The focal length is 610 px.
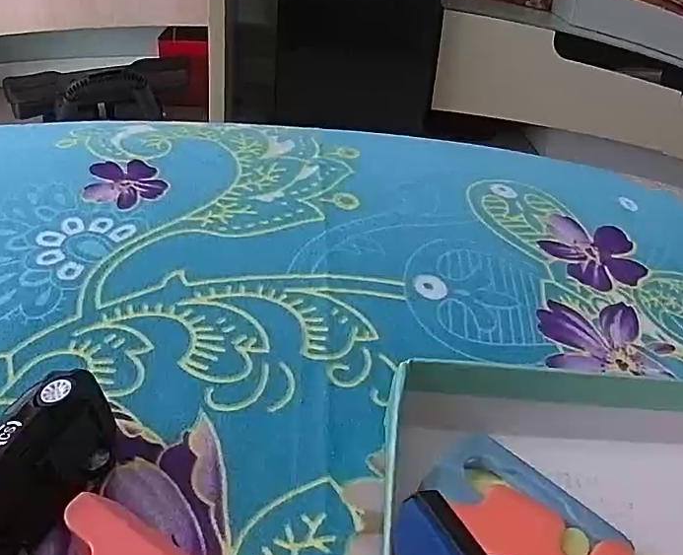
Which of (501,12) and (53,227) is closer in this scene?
(53,227)

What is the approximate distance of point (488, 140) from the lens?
57.92 inches

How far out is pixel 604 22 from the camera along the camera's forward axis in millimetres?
1231

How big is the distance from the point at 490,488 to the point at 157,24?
1351mm

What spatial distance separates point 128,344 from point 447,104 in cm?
119.4

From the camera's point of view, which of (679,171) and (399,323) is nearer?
(399,323)

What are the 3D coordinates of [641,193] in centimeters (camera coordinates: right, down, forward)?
(20.4, -5.8, 36.7)

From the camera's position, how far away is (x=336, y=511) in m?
0.176

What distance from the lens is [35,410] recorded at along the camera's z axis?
0.492 ft

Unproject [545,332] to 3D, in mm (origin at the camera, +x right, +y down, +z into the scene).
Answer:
(90, 22, 254)

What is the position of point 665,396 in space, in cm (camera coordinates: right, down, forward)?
(12.6, 4.0, 20.3)

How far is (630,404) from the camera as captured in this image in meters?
0.203

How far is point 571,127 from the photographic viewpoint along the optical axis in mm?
1331

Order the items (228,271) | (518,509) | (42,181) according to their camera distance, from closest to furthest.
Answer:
1. (518,509)
2. (228,271)
3. (42,181)

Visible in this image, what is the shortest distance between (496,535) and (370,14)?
44.93 inches

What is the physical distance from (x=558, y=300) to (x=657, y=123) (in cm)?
132.7

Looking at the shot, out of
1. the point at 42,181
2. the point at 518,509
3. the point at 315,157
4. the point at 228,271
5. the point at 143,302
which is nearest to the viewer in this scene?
the point at 518,509

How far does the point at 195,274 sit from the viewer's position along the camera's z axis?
0.808 feet

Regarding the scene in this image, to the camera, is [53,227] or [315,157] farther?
[315,157]

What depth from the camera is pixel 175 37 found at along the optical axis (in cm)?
133.6

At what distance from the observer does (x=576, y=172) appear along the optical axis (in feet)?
1.220

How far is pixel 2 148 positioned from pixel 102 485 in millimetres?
240

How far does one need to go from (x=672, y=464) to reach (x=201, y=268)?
21.1cm
